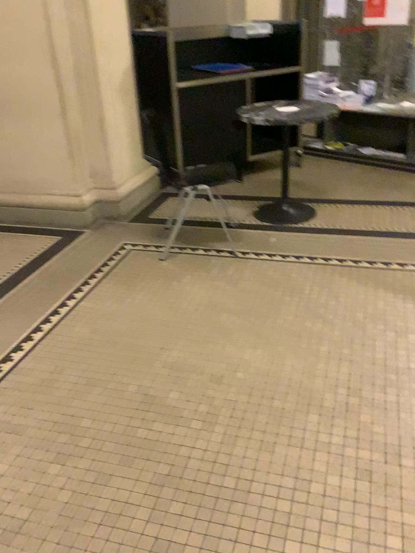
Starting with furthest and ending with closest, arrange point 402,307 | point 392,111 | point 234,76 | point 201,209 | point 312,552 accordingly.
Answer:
point 392,111 > point 234,76 > point 201,209 > point 402,307 > point 312,552

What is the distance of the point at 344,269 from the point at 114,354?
1402 mm

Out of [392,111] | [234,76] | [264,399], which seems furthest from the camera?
[392,111]

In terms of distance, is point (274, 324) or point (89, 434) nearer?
point (89, 434)

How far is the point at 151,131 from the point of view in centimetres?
471

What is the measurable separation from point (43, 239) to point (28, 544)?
2411 mm

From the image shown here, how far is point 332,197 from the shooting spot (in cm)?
409

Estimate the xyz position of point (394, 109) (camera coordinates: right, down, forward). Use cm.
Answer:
(164, -147, 467)

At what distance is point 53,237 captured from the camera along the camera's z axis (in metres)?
3.65

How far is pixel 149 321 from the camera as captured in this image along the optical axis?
260cm

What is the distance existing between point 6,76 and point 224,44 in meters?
2.11

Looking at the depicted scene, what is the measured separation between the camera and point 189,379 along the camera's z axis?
219cm

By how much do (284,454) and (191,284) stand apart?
4.29 feet

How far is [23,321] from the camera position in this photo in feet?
8.59

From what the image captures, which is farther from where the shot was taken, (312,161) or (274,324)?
(312,161)

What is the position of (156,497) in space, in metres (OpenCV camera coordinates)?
(-0.16, 0.68, 1.65)

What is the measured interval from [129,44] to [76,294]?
1933 millimetres

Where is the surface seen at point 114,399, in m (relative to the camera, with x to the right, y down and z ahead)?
(-0.37, 0.48, 2.08)

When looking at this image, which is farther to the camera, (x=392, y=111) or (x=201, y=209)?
(x=392, y=111)

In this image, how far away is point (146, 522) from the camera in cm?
157

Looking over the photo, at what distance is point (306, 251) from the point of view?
3.23 metres

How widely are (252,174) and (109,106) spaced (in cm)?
154

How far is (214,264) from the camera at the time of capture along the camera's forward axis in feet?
10.3
